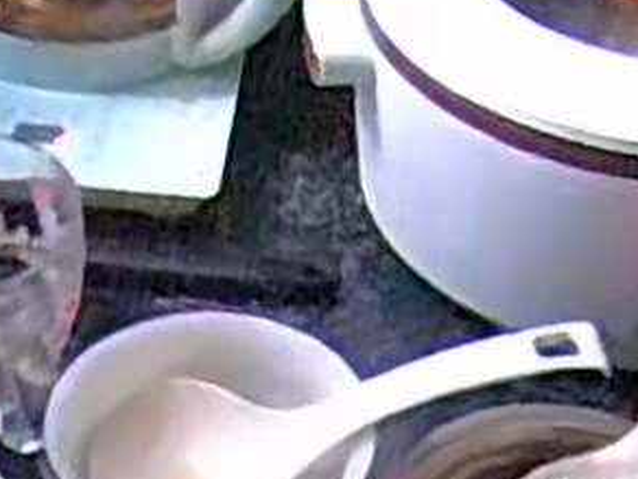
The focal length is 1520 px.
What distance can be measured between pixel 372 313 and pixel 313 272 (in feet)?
0.11

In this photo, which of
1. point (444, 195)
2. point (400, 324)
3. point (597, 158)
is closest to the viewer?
point (597, 158)

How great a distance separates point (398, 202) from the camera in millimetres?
688

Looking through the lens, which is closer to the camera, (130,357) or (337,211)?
(130,357)

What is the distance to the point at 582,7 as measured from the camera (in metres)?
0.67

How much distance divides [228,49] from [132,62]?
0.05 m

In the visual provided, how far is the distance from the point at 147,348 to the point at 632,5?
26.3cm

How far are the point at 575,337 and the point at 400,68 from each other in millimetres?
148

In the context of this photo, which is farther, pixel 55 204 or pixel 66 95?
pixel 66 95

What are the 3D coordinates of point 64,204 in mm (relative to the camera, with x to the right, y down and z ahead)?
(-107, -15, 648)

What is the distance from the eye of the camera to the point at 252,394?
59.8cm

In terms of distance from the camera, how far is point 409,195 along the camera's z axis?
2.210 feet

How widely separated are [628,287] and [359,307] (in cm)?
14.9

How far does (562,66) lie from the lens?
2.401 ft

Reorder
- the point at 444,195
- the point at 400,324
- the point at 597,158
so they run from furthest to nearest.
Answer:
1. the point at 400,324
2. the point at 444,195
3. the point at 597,158

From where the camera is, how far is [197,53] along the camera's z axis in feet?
2.54

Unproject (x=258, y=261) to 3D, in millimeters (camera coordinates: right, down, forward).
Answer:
(-28, 10, 728)

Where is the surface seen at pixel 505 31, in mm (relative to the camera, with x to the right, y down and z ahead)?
(87, -97, 703)

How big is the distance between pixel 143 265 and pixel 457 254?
15.4 centimetres

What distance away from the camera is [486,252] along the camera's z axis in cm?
65.6

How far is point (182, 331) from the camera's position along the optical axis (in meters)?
0.60

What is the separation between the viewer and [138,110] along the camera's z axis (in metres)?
0.78

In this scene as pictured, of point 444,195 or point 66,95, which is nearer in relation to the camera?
point 444,195
